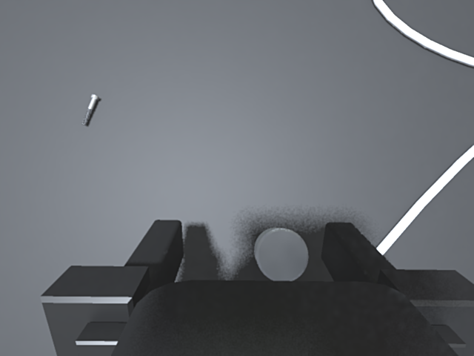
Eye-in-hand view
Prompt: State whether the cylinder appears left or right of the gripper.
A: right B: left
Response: A

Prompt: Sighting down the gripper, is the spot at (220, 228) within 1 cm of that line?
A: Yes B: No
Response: B

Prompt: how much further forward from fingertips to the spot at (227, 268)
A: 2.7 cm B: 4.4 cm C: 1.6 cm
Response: C

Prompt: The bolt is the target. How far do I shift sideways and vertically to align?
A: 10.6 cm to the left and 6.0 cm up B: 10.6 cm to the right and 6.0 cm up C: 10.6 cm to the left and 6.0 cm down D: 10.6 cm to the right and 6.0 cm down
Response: A

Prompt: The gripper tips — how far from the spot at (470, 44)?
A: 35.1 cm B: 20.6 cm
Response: B

